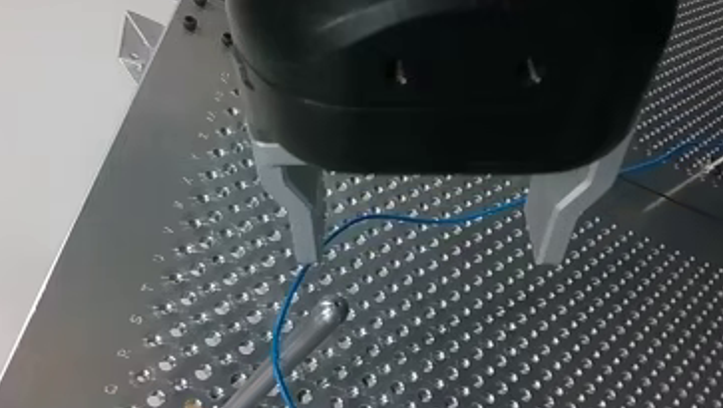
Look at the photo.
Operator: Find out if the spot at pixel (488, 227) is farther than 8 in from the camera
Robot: yes
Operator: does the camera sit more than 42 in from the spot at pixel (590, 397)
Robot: no
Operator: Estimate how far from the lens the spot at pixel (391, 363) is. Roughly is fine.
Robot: 15 in
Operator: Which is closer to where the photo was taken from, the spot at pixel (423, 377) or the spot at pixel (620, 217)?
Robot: the spot at pixel (423, 377)
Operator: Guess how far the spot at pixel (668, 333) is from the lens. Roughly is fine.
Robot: 21 in
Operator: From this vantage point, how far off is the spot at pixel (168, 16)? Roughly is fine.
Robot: 19 in
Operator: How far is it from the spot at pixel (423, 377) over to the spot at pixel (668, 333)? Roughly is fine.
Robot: 10 in
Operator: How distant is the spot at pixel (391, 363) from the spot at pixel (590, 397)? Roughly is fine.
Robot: 7 in
